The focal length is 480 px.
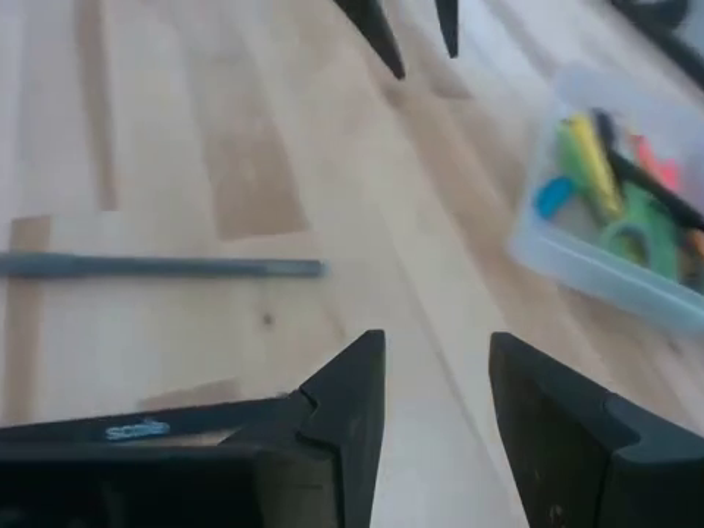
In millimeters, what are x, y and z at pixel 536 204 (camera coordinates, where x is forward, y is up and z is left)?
(266, 34, -107)

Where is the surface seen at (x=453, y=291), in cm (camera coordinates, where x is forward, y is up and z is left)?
(25.6, -1.5, -5.6)

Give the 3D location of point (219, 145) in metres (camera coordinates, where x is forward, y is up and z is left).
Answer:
(0.286, 0.069, 0.077)

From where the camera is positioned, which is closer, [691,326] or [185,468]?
[185,468]

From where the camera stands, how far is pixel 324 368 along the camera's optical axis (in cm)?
8.4

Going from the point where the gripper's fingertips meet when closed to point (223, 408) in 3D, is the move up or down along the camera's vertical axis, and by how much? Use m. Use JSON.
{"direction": "down", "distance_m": 0.038}

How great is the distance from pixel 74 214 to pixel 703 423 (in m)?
0.338

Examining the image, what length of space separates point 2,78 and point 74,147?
0.067 m

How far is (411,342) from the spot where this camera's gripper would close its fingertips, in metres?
0.126

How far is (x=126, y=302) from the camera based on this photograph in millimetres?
216

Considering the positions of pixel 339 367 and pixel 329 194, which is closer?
pixel 339 367

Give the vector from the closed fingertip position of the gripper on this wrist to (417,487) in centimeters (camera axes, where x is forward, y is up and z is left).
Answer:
(8.4, -7.2, -0.7)

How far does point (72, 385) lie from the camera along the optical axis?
0.192 m

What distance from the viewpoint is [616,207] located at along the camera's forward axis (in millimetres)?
296

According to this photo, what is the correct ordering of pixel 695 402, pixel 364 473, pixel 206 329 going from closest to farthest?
1. pixel 364 473
2. pixel 206 329
3. pixel 695 402

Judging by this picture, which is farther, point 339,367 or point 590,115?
point 590,115

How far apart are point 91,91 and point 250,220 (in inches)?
5.12

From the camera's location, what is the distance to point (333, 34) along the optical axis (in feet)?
1.281

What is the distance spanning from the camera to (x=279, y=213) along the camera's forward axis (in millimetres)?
264

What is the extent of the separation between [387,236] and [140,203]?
13.0 centimetres

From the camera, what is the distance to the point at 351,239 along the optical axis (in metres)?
0.263

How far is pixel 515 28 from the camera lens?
478 millimetres

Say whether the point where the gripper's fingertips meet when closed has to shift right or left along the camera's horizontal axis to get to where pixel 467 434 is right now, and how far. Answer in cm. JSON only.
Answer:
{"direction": "right", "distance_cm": 3.1}

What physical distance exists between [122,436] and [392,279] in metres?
0.139

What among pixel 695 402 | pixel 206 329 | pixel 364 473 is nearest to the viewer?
pixel 364 473

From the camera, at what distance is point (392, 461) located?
196mm

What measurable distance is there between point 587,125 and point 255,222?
0.252 m
